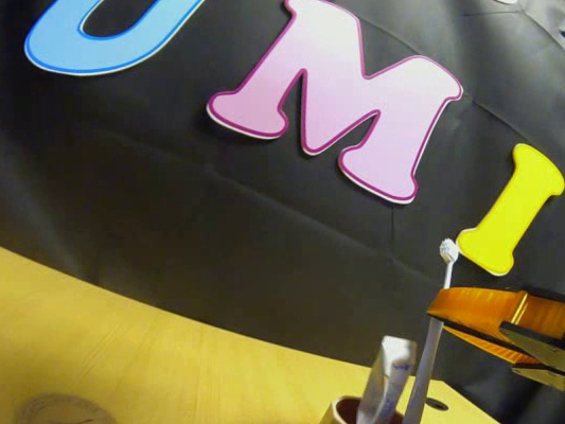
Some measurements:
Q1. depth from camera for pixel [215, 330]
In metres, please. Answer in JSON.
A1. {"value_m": 0.52}

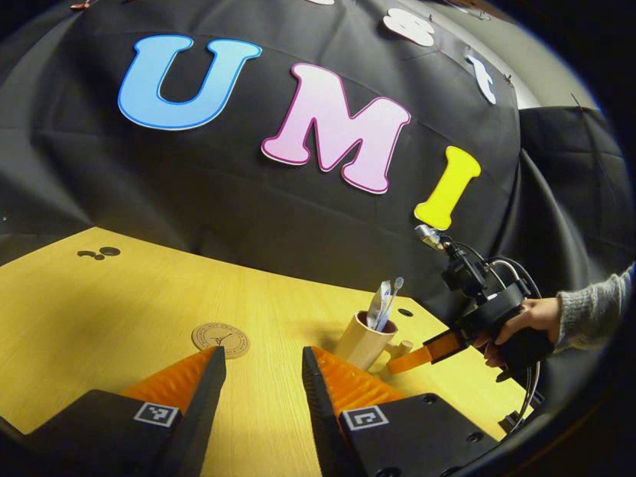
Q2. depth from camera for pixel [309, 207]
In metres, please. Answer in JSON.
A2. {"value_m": 0.62}

